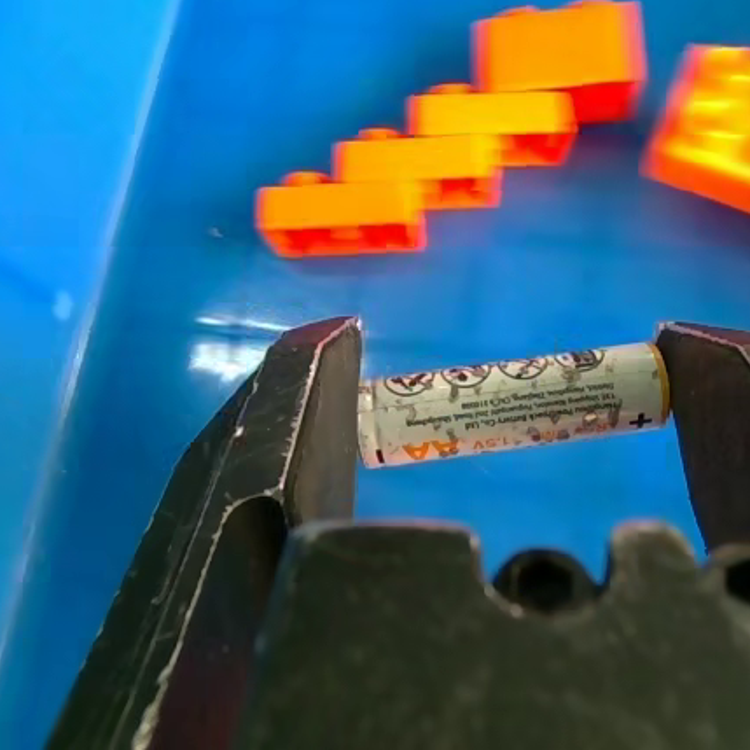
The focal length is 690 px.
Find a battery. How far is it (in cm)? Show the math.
Position in the image: (514, 402)
Endpoints: (507, 362), (519, 446)
Size in the image = sqrt((519 - 507)**2 + (446 - 362)**2) = 85 px
Actual size ~ 1.3 cm
Depth = focal length * actual size / size in the image = 690 * 1.3 / 85 = 10.6 cm
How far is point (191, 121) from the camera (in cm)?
15.5
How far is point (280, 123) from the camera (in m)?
0.156
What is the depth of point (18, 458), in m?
0.124
